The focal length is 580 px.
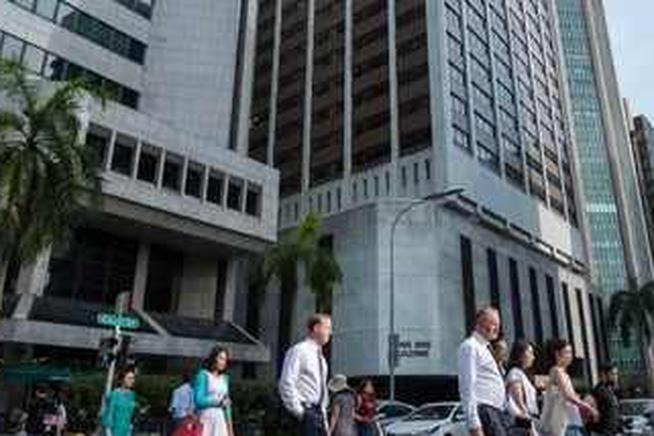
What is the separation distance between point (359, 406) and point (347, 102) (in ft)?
135

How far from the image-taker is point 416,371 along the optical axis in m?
34.7

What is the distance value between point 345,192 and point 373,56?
470 inches

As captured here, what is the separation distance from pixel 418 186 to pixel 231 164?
46.1ft

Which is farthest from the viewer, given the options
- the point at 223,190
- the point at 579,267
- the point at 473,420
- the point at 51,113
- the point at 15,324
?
the point at 579,267

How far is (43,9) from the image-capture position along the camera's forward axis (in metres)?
31.2

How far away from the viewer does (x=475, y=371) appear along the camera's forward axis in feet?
15.5

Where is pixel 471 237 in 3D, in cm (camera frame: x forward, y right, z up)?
(4071, 1039, -136)

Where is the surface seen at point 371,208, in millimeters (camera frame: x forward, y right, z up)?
(38416, 3088, 627)

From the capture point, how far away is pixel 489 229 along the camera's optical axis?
4319cm

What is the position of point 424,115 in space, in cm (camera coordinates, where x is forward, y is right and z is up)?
(4269, 737, 765)

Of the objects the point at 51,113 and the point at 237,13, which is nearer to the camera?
the point at 51,113

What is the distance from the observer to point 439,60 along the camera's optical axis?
43.1 m

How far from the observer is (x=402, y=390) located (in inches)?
1496

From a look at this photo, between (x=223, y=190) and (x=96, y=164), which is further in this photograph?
(x=223, y=190)

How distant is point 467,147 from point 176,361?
25.4 metres

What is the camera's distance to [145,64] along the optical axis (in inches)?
1419

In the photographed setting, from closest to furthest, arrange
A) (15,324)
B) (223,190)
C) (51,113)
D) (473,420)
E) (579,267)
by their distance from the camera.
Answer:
(473,420), (51,113), (15,324), (223,190), (579,267)

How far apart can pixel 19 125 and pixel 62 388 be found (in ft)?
26.8

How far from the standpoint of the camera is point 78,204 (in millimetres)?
19593

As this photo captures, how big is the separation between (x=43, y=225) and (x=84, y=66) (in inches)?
652

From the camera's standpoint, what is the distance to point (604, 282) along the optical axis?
242 ft

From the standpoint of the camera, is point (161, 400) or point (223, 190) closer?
point (161, 400)
